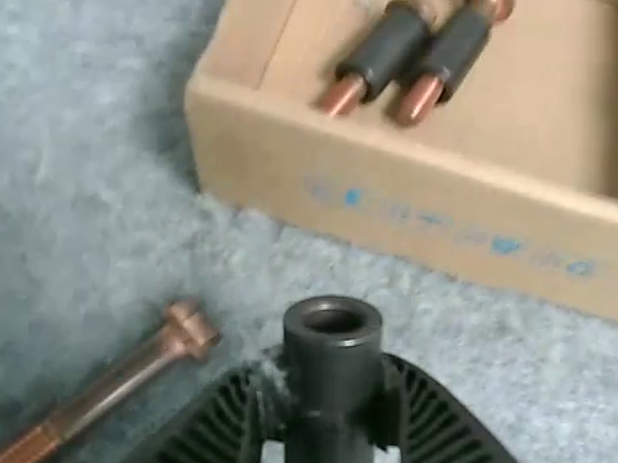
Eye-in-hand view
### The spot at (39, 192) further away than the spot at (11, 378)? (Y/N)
Y

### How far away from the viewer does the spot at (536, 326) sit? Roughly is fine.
About 178 millimetres from the camera.

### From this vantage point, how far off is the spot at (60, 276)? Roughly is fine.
That's 177 millimetres.

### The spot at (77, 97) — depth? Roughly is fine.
Its depth is about 207 millimetres.

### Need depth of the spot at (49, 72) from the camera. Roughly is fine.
Looks like 211 millimetres.

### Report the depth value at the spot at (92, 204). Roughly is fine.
Somewhere near 188 millimetres.

